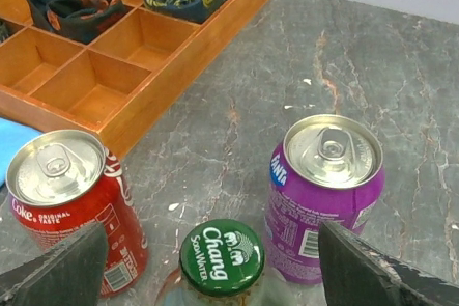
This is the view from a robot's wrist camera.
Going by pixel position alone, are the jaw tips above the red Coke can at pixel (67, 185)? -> No.
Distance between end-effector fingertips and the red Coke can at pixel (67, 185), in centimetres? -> 10.1 centimetres, roughly.
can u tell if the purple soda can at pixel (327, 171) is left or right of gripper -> I'd say right.
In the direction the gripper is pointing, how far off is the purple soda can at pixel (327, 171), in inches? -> Approx. 2.3 inches.
